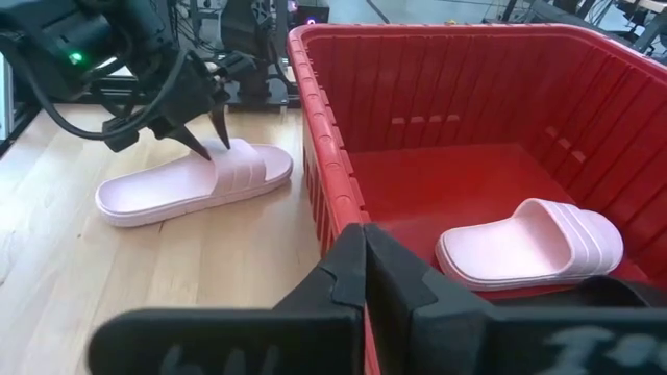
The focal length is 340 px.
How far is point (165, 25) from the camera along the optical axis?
0.344 m

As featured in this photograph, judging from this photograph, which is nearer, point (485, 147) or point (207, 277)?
point (207, 277)

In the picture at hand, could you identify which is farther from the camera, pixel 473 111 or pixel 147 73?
pixel 473 111

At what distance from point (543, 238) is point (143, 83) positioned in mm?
490

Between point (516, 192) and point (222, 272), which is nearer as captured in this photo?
point (222, 272)

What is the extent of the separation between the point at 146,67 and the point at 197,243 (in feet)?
0.673

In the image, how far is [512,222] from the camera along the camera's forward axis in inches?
17.45

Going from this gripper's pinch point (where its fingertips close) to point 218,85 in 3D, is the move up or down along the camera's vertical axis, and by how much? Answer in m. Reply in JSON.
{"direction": "up", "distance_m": 0.135}

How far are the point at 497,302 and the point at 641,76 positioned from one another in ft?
1.099

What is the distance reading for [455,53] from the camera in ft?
1.605

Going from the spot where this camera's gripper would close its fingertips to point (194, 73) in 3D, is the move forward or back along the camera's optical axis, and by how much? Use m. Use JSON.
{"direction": "forward", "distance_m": 0.237}

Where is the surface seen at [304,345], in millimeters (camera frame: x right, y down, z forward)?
(-3, 16, 34)

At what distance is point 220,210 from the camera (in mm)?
456

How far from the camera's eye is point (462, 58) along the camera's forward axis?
0.498m

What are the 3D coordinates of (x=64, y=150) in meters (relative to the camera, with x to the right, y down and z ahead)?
(-0.405, -0.053, 0.503)

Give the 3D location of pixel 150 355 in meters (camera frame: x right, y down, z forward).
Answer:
(-0.019, 0.018, 0.035)

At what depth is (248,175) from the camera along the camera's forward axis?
1.468 feet

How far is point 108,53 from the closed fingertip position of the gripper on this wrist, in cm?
32.4

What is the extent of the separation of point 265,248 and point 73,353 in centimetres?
20.6

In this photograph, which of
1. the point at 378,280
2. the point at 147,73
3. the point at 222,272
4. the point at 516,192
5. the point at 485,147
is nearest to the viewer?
the point at 378,280

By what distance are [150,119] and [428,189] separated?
388mm

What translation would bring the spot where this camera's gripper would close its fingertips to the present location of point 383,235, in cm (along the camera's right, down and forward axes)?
(0.3, -0.5, -1.5)

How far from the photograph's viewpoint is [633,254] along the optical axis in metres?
0.443

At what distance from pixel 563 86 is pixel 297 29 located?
0.418 metres

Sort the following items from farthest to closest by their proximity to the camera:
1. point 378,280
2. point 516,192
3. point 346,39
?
point 516,192 → point 346,39 → point 378,280

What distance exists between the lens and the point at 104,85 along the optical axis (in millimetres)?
619

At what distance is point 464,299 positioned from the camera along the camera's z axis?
0.062m
